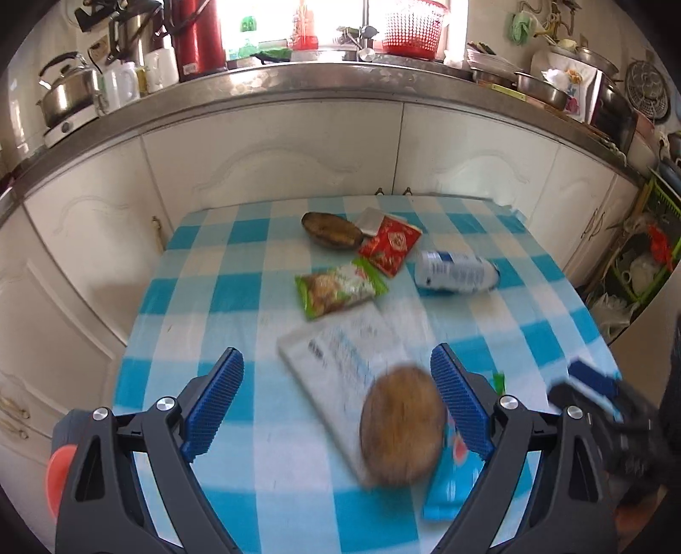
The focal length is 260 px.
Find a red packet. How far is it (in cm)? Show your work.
Location: (386, 251)
Opposite edges: (376, 234), (407, 254)
Span in pixels = sqrt((407 - 376)^2 + (254 - 234)^2) = 37 px
Actual span ≈ 4.3 cm
Depth = focal length * actual span / span in pixels = 260 * 4.3 / 37 = 30.2 cm
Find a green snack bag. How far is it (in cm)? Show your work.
Location: (341, 287)
Opposite edges: (300, 298), (378, 272)
Span in pixels = sqrt((378 - 300)^2 + (298 - 272)^2) = 82 px
Actual span ≈ 8.4 cm
Depth = focal length * actual span / span in pixels = 260 * 8.4 / 82 = 26.6 cm
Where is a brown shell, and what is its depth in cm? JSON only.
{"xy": [403, 420], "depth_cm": 15.0}
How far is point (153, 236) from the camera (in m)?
0.402
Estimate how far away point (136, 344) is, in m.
0.211
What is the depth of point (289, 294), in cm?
26.8
